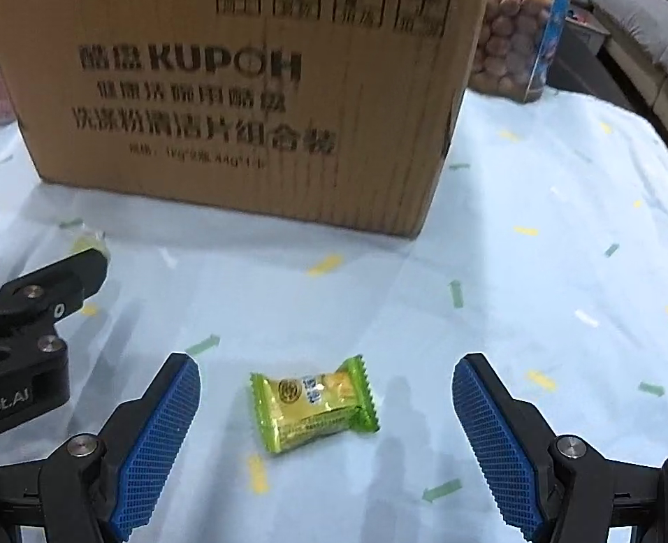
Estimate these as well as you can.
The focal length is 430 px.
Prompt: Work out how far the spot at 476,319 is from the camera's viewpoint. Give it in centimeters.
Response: 19cm.

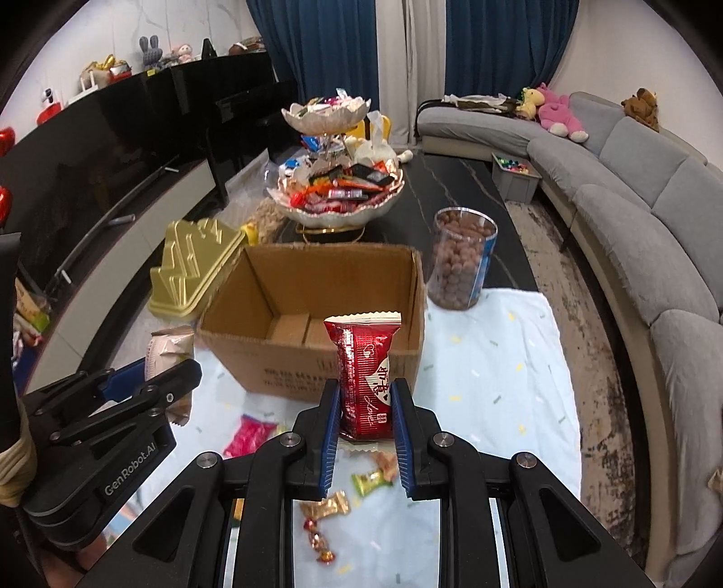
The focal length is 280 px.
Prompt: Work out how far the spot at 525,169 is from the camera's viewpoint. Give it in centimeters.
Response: 138cm.

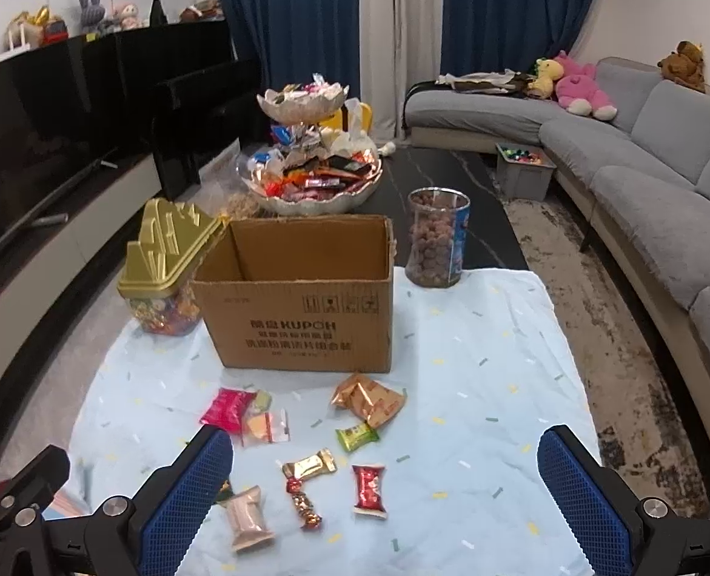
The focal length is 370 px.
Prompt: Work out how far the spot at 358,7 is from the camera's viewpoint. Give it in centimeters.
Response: 210cm.

